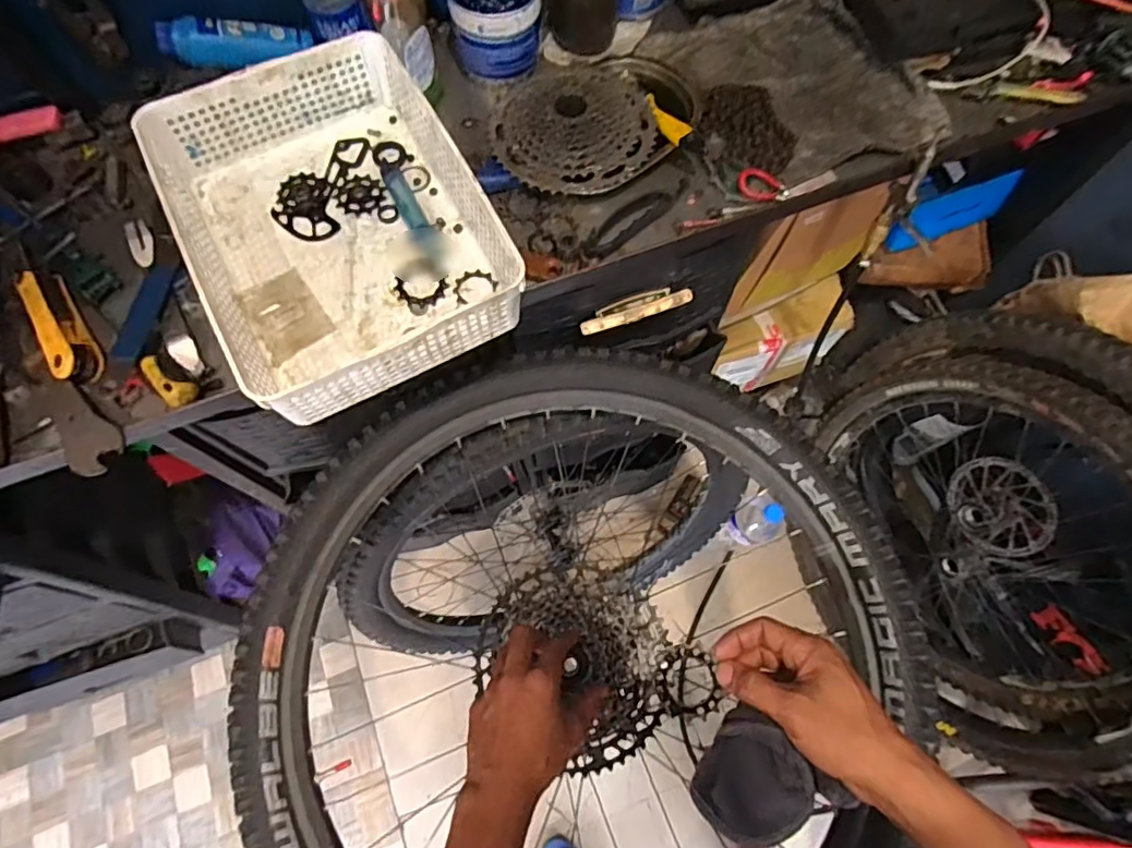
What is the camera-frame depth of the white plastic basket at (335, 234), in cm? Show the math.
Edge pixels: (261, 63), (404, 382)
Physical size parallel to the image plane ≈ 32.7 cm
Size in the image = √((404 − 261)² + (382 − 63)²) = 350 px
Focal length ≈ 620 px
Distance = focal length × physical size / size in the image = 620 × 32.7 / 350 = 57.9 cm
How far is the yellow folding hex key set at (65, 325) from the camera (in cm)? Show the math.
Edge pixels: (29, 269), (85, 382)
Physical size parallel to the image plane ≈ 12.0 cm
Size in the image = √((85 − 29)² + (382 − 269)²) = 126 px
Distance = focal length × physical size / size in the image = 620 × 12.0 / 126 = 59.0 cm
